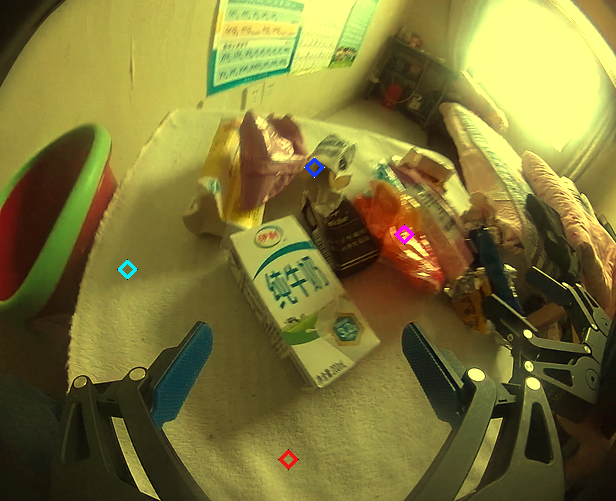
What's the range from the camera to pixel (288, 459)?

About 117 millimeters.

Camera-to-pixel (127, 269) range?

I'd estimate 149 millimeters.

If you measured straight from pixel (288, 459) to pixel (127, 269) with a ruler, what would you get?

Roughly 185 millimeters.

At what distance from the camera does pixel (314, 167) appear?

I'd say 213 millimeters.

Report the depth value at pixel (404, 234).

Roughly 162 millimeters.

